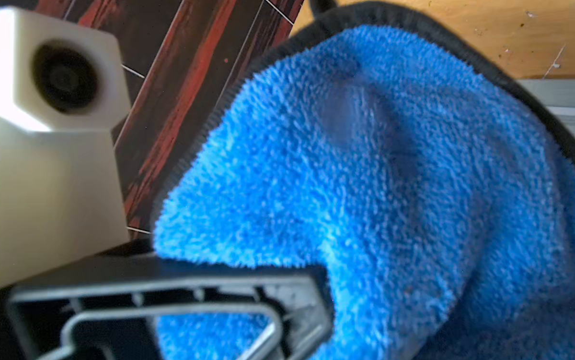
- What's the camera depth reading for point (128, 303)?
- Depth: 9.0cm.
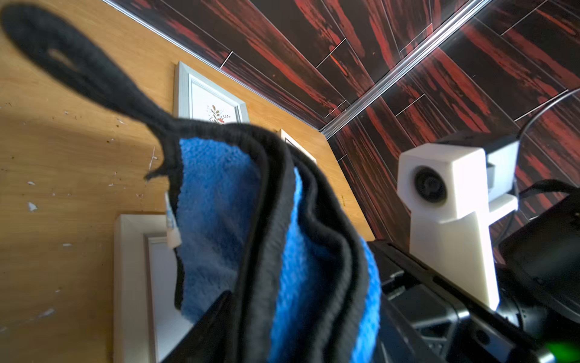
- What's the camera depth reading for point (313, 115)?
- Depth: 79.4cm.
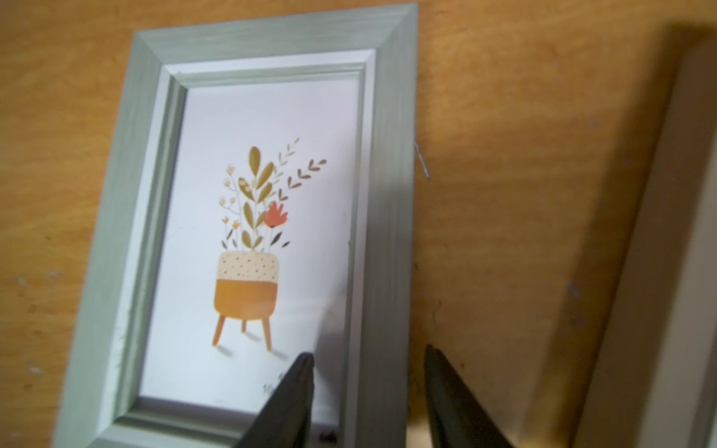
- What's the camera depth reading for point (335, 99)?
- Depth: 11.5cm.
